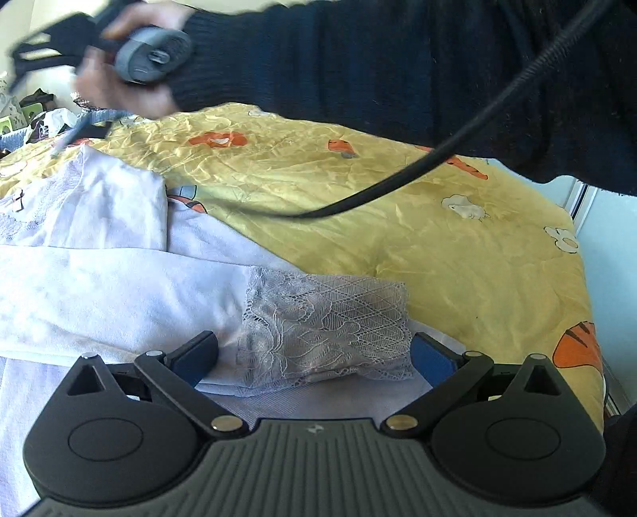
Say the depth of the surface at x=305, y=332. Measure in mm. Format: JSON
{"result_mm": 157}
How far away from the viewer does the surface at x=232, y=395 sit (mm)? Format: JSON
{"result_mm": 126}
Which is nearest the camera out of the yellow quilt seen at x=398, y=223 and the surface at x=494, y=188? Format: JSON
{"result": "yellow quilt seen at x=398, y=223"}
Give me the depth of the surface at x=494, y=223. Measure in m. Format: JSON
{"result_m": 0.337}
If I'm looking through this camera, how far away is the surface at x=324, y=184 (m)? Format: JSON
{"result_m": 0.320}
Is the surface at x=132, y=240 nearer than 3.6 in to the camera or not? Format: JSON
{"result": false}
